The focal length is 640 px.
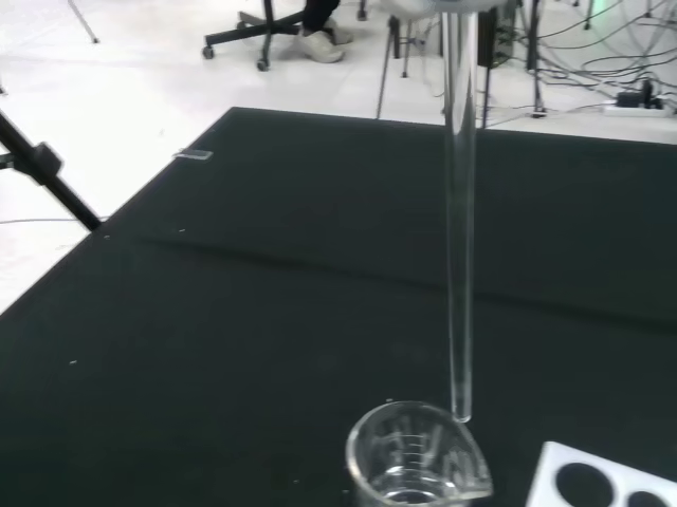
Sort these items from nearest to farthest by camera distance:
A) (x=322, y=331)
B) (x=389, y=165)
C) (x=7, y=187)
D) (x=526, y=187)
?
(x=322, y=331)
(x=526, y=187)
(x=389, y=165)
(x=7, y=187)

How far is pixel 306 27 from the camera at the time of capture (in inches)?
123.16

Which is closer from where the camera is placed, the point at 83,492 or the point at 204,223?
the point at 83,492

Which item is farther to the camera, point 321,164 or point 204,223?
point 321,164

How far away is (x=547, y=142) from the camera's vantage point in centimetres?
80.9

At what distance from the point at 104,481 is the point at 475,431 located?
0.264 m

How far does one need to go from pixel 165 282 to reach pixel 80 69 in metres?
2.927

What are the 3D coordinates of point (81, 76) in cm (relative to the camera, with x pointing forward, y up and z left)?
(309.8, 84.8, 123.2)

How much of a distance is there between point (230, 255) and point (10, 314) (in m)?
0.209

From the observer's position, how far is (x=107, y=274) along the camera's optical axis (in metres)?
0.647

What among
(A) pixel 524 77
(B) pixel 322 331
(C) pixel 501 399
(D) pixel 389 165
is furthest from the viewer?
(A) pixel 524 77

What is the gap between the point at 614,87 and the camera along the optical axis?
2.683m

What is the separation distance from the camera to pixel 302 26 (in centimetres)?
315.1

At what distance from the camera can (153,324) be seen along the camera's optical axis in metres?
0.582

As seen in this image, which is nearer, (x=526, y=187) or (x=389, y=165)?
(x=526, y=187)

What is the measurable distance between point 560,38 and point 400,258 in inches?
113.92

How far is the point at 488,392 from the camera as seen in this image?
496 mm

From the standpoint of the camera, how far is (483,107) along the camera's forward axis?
2.476 metres

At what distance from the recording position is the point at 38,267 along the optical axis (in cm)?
172.8

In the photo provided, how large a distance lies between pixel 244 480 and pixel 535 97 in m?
2.484

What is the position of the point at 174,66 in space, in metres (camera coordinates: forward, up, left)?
(3.146, 0.915, 0.810)

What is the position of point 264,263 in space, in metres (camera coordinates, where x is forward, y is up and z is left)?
(0.644, -0.009, 0.077)

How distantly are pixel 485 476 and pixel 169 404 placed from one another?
271 millimetres
